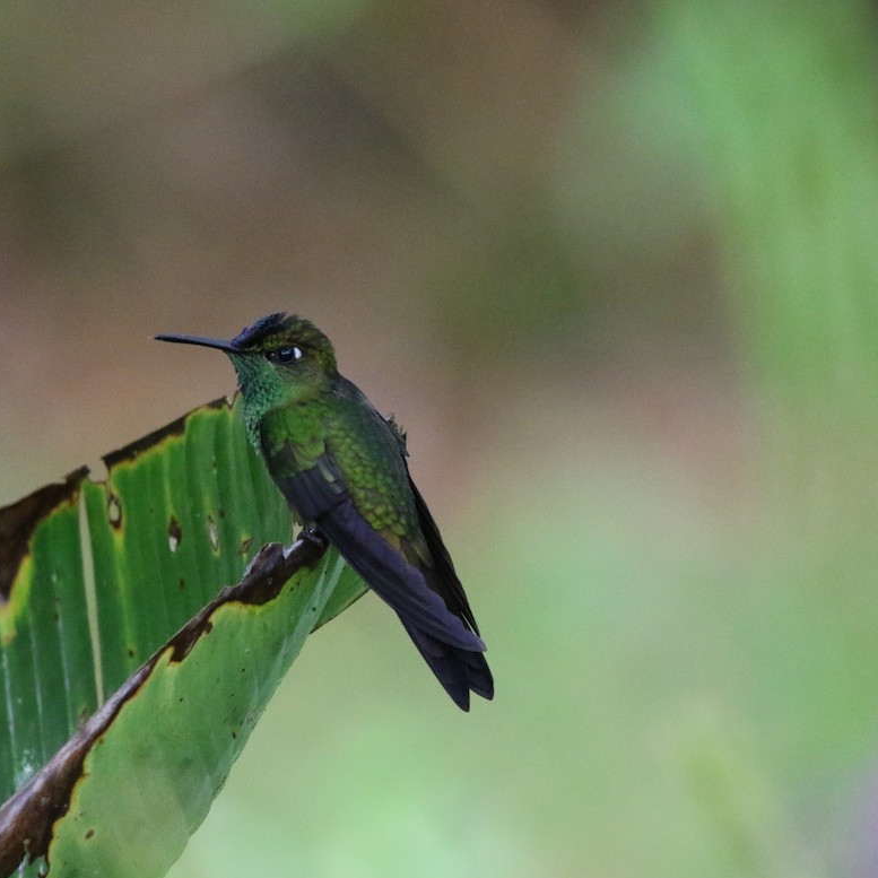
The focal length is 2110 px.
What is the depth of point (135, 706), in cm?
33.9
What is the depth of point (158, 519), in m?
0.440
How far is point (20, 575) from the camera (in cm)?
42.8
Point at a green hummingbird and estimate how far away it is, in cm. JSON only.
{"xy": [351, 486], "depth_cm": 45.3}
